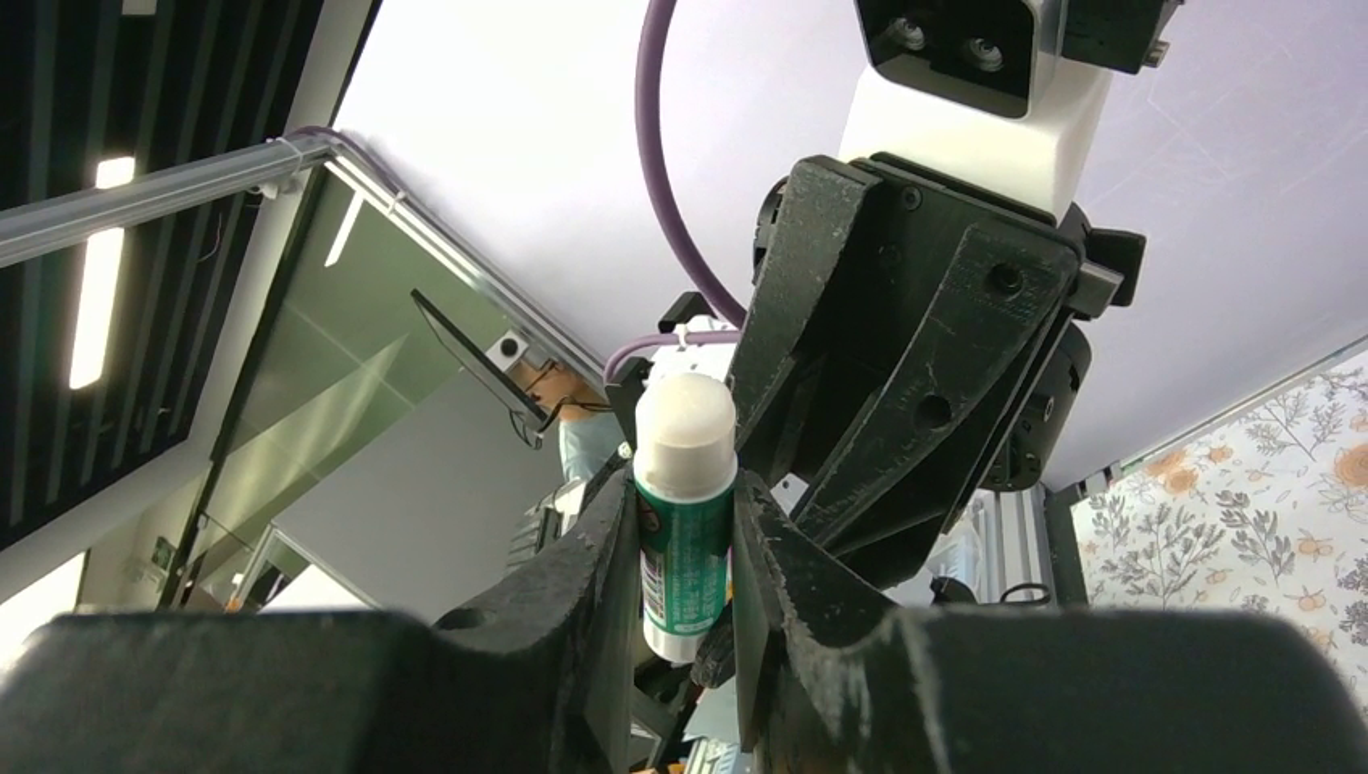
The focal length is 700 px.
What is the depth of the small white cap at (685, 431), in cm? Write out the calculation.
True span ≈ 2.2 cm
Endpoints: (685, 374), (685, 502)
Span in the image = 502 - 374 = 128 px
Distance from the camera = focal length * true span / span in the image = 700 * 2.2 / 128 = 12.0 cm
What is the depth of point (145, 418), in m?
3.476
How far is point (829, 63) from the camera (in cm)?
66.1
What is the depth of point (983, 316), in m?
0.153
